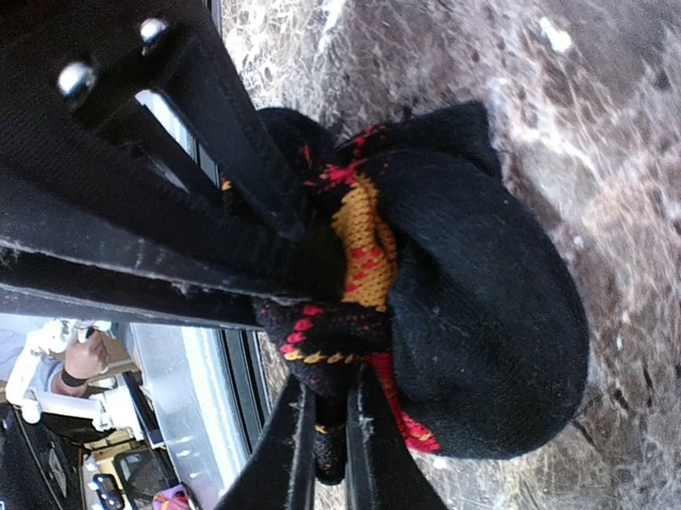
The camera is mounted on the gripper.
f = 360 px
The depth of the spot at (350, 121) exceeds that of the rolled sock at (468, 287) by 3.0 centimeters.
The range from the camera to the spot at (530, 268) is 5.9 centimeters.
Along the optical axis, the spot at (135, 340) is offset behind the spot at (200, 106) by 48.8 centimeters.
